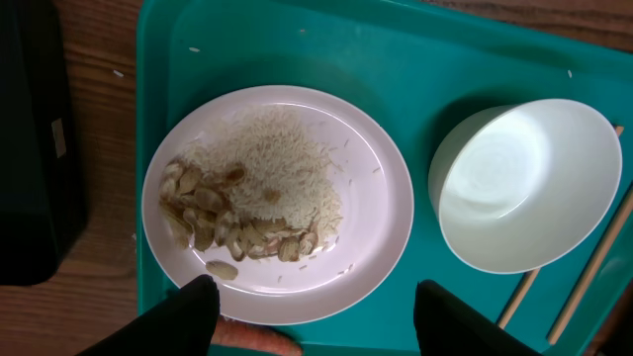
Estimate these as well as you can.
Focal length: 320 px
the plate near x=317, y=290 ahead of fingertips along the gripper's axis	12.9 cm
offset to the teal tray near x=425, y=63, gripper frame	right by 7.2 cm / up by 4.7 cm / forward by 15.4 cm
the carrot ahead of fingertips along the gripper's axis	11.1 cm
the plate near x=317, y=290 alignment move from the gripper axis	right by 0.1 cm / down by 12.9 cm
